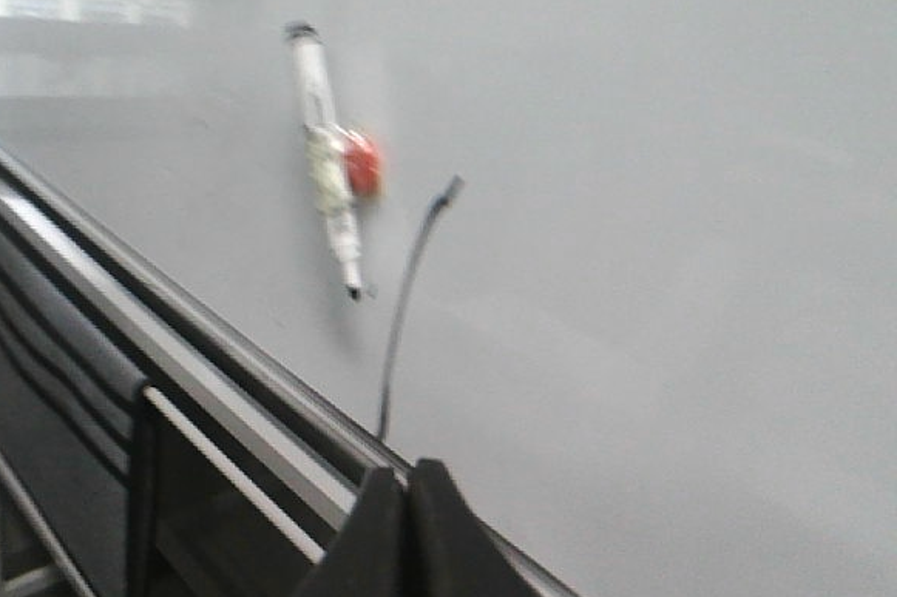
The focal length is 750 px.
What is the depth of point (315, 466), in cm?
44.5
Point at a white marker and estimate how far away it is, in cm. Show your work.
Position in the image: (326, 145)
Edge pixels: (304, 23), (350, 297)
Apparent span = sqrt((350 - 304)^2 + (297 - 23)^2) = 278 px
True span: about 13.1 cm
Distance from the camera = focal length * true span / apparent span = 750 * 13.1 / 278 = 35.3 cm
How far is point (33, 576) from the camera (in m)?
1.250
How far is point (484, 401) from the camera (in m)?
0.344
